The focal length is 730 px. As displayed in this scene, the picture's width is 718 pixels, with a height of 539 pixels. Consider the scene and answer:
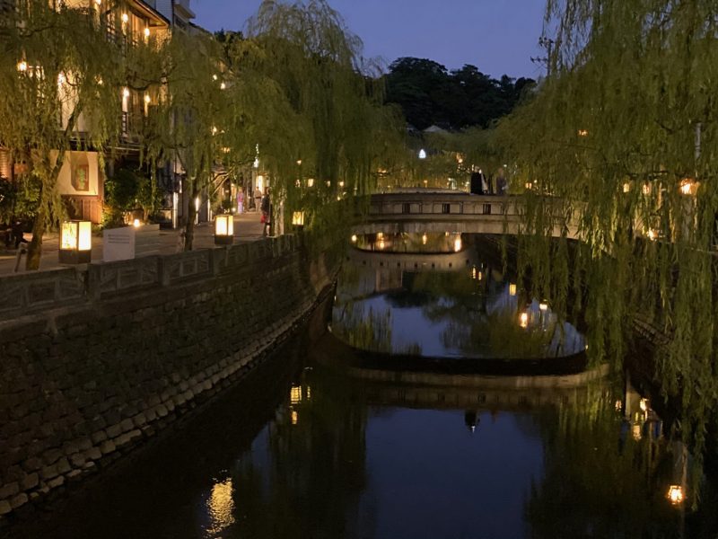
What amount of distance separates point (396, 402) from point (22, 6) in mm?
12579

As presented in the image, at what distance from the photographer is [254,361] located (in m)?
21.6

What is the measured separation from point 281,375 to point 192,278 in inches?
176

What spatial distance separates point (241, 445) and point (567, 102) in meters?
9.77

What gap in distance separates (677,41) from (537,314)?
23831mm

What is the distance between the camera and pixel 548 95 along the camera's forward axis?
1186cm

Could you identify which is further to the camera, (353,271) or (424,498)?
(353,271)

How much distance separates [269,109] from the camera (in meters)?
21.0

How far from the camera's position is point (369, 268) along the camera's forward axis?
1895 inches

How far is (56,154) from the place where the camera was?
22719mm

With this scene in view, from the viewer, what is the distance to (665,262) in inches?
387

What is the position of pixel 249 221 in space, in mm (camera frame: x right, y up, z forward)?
(-6440, 2813, 42969)

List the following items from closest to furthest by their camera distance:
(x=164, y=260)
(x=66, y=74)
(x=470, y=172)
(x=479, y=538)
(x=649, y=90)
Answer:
(x=649, y=90), (x=479, y=538), (x=66, y=74), (x=164, y=260), (x=470, y=172)

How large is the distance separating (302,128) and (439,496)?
12969 millimetres

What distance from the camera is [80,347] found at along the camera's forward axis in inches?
528

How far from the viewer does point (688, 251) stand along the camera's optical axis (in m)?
9.14

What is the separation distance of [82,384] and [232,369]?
6963 millimetres

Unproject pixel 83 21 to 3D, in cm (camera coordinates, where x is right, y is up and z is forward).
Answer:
(-532, 480, 1418)

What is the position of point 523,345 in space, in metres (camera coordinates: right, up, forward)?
(5.80, -2.67, 25.81)

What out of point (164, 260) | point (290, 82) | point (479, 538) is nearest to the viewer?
point (479, 538)

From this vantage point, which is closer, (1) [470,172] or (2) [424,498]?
(2) [424,498]

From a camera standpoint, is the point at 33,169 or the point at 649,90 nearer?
the point at 649,90

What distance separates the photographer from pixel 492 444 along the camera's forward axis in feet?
53.9
